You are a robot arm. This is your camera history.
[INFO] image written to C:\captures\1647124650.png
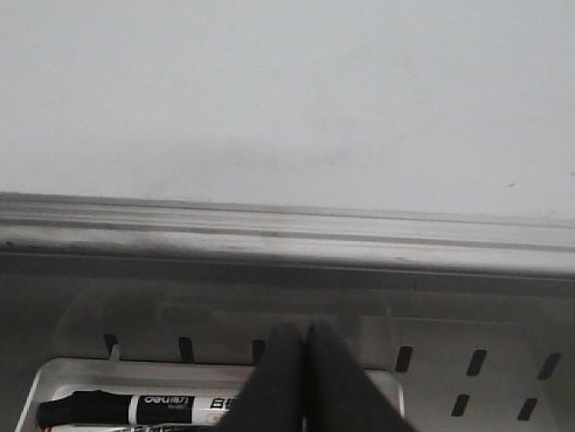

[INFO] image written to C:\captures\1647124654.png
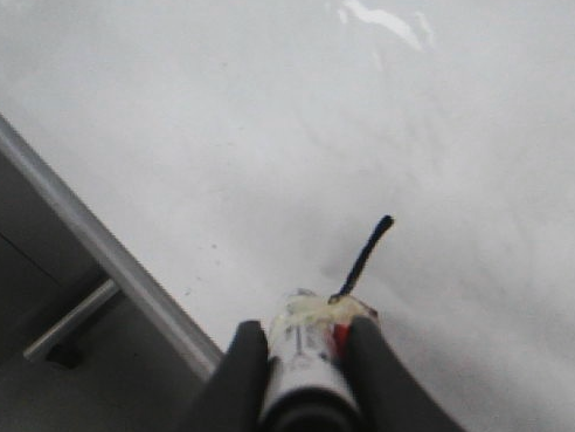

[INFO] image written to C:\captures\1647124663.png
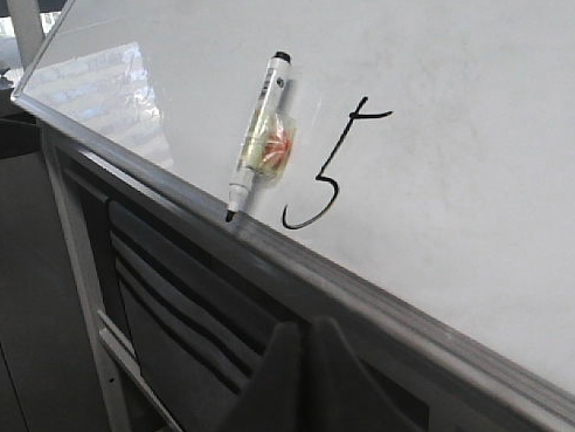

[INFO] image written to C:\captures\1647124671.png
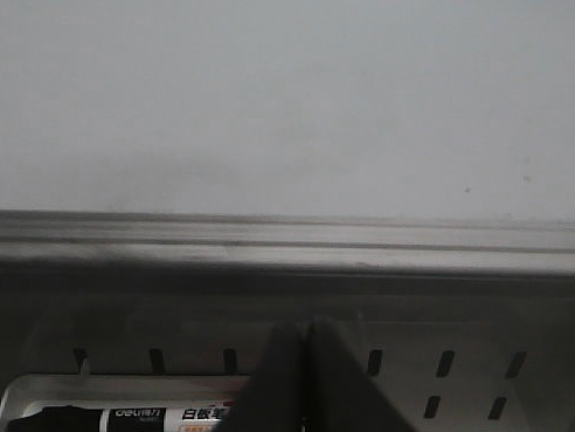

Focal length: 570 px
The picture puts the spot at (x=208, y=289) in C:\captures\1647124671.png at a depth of 215 millimetres.
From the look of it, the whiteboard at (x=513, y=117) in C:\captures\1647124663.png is 297 millimetres from the camera.
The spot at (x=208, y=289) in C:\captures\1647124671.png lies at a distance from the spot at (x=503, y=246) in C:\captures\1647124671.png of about 108 millimetres.
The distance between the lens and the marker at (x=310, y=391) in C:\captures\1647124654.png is 83 millimetres.
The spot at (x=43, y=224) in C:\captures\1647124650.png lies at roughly 202 millimetres from the camera.
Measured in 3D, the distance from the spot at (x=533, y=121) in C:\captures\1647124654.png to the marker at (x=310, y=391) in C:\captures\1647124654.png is 121 millimetres.
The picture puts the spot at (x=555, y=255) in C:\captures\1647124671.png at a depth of 201 millimetres.
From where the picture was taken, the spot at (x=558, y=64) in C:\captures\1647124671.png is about 208 millimetres away.
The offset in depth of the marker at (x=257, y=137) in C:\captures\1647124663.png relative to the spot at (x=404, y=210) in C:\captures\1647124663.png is 74 millimetres.
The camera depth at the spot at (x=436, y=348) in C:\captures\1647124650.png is 302 millimetres.
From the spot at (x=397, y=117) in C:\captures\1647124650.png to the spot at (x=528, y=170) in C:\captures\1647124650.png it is 49 millimetres.
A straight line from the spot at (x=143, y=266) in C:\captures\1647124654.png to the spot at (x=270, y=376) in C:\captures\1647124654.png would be 213 millimetres long.
